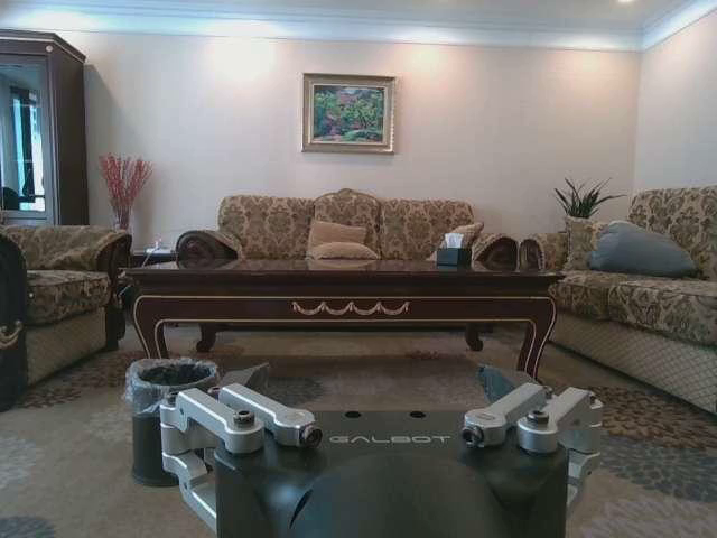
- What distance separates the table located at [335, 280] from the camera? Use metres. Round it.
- I'd estimate 1.71 m.
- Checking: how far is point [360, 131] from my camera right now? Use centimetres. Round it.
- Its depth is about 380 cm.
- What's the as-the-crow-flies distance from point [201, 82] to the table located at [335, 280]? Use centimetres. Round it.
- Straight line: 285 cm.
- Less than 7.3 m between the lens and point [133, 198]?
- Yes.
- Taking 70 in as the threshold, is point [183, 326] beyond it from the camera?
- Yes.
